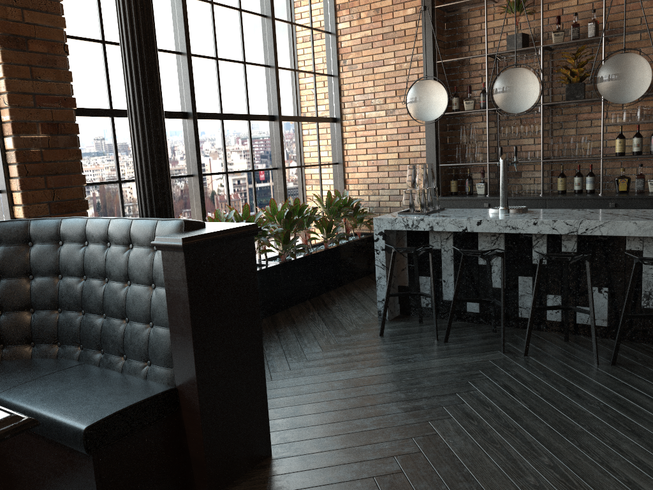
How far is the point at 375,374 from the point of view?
12.3 feet

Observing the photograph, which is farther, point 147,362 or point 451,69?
point 451,69

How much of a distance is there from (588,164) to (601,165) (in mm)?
403

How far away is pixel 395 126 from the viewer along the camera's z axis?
667cm

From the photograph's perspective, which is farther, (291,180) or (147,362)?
(291,180)

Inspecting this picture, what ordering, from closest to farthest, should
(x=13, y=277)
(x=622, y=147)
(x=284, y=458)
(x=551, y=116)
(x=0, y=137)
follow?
(x=284, y=458)
(x=13, y=277)
(x=0, y=137)
(x=622, y=147)
(x=551, y=116)

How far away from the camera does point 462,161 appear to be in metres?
6.46

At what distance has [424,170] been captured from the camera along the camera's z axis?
4836 mm

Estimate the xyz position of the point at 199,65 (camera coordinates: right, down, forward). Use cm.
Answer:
(-116, -165, 520)

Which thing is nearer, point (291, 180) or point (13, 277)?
point (13, 277)

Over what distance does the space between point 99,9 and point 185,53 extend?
2.69 feet

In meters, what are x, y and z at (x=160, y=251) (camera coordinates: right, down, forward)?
(-0.74, 0.03, 2.53)

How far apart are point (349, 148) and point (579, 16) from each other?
2865 millimetres

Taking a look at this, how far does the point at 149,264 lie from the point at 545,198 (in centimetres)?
442

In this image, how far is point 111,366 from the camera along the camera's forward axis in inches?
106

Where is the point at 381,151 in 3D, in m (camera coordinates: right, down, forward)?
(0.67, -1.13, 6.82)

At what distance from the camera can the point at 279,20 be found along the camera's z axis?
6098 millimetres

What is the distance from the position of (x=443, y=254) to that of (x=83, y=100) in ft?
10.1

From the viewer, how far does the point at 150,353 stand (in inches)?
100.0

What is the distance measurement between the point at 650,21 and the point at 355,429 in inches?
195

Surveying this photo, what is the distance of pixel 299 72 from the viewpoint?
6438 mm

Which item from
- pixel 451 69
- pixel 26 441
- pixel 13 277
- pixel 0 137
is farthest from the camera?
pixel 451 69

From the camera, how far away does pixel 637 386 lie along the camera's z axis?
3308mm
